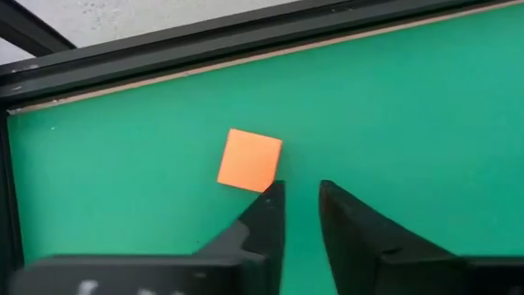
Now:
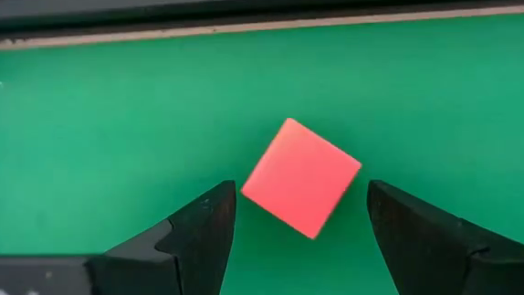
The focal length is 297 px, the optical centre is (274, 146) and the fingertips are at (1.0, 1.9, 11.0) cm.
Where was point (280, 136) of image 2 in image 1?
[229, 140]
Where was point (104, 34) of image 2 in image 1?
[118, 86]
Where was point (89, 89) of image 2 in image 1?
[111, 123]
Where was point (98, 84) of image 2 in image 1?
[116, 119]
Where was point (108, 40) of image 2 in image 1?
[120, 90]
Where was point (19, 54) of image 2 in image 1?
[63, 107]
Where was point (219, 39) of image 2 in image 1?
[191, 79]
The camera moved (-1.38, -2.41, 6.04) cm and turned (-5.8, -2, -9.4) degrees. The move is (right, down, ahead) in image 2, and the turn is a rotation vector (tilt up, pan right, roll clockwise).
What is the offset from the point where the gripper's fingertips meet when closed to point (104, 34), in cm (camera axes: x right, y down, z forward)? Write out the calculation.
In image 1: (118, 86)
Lens distortion: small
Without the rotation = (118, 86) rotated by (5.8, 2, 9.4) degrees = (141, 31)
Disparity in x = 141 - 104 = 37 px
Pixels from centre = 141 - 274 = -133 px
Depth = (focal length · move right - pixels from centre · move ahead) / disparity = (297 · (-1.38) - (-133) · 6.04) / 37 = (-409.86 - (-803.32)) / 37 = 393.46 / 37 = 10.6 cm
Right of the camera = (x - centre x) · depth / focal length = (104 - 274) · 10.6 / 297 = -6.1 cm
Down from the camera = (y - centre y) · depth / focal length = (34 - 146) · 10.6 / 297 = -4.0 cm
Offset = (right, down, depth) - fingertips = (-6.1, -4.0, 10.6) - (1.0, 1.9, 11.0) = (-7.1, -5.9, -0.4) cm
Between the fingers? no
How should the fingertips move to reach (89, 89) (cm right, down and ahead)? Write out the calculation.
In image 1: (111, 123)
Lens distortion: small
Without the rotation = (111, 123) rotated by (5.8, 2, 9.4) degrees = (130, 68)
Disparity in x = 130 - 89 = 41 px
Pixels from centre = 130 - 274 = -144 px
Depth = (focal length · move right - pixels from centre · move ahead) / disparity = (297 · (-1.38) - (-144) · 6.04) / 41 = (-409.86 - (-869.76)) / 41 = 459.9 / 41 = 11.2 cm
Right of the camera = (x - centre x) · depth / focal length = (89 - 274) · 11.2 / 297 = -7.0 cm
Down from the camera = (y - centre y) · depth / focal length = (89 - 146) · 11.2 / 297 = -2.1 cm
Offset = (right, down, depth) - fingertips = (-7.0, -2.1, 11.2) - (1.0, 1.9, 11.0) = (-8.0, -4.0, 0.2) cm
Between the fingers? no
